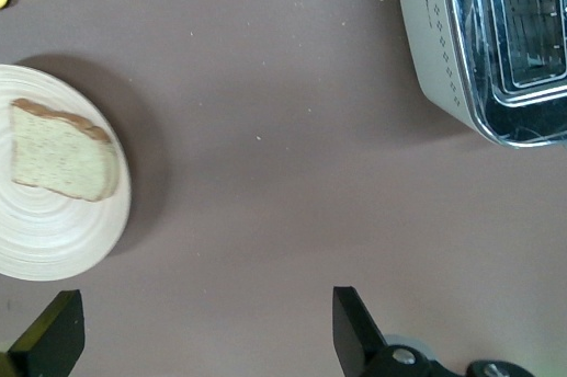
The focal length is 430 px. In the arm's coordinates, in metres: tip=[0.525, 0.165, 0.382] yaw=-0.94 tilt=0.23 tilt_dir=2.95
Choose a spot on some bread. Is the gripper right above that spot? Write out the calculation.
Bread: pixel (64, 156)
Where the gripper would land: (276, 107)
Error right in the picture ~ -0.276 m
Error up in the picture ~ -0.064 m
Picture right, in the arm's axes = (cos(yaw), sin(yaw)) = (cos(-0.94), sin(-0.94)) = (0.590, -0.808)
Picture up, in the arm's axes = (-sin(yaw), cos(yaw)) = (0.808, 0.590)
Move = error right * picture right + error up * picture up = -0.276 * (0.590, -0.808) + (-0.064) * (0.808, 0.590) = (-0.215, 0.185) m
Goal = tip + move = (0.525, 0.165) + (-0.215, 0.185) = (0.310, 0.350) m
Length of the move = sqrt((-0.215)**2 + 0.185**2) = 0.284 m
Lined up (within 0.02 m)? 0.284 >= 0.02, so no
